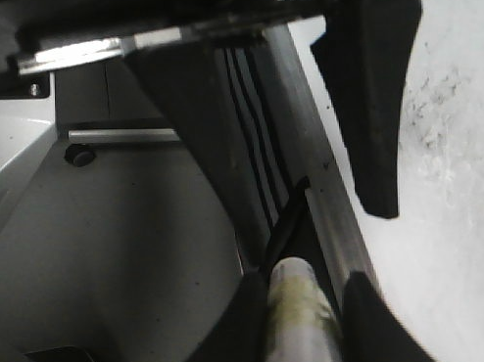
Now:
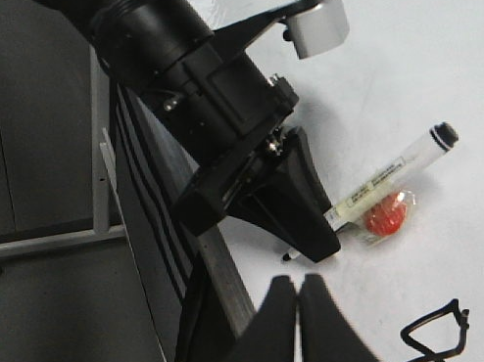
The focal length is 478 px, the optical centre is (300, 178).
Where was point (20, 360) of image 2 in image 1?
[106, 242]
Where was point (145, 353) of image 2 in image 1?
[220, 256]
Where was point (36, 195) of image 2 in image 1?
[131, 87]
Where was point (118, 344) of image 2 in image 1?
[195, 243]
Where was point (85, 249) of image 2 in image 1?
[172, 147]
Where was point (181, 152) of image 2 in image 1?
[302, 70]
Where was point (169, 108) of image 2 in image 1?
moved
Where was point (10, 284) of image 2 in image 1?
[101, 169]
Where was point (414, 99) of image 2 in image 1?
out of view
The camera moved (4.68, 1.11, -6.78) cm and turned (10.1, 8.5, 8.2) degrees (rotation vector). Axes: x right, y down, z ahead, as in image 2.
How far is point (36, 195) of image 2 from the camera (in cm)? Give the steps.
In image 1: (131, 87)
Lens distortion: small
Corrected for the turn = (131, 87) rotated by (-10.1, -8.5, -8.2) degrees = (43, 200)
Disparity in x = 43 − 36 = 7 px, too small to triangulate
Estimated depth ≈ 105.7 cm
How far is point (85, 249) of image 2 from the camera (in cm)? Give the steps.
In image 1: (172, 147)
Lens distortion: small
Corrected for the turn = (172, 147) rotated by (-10.1, -8.5, -8.2) degrees = (94, 257)
Disparity in x = 94 − 85 = 9 px, too small to triangulate
Estimated depth ≈ 124.0 cm
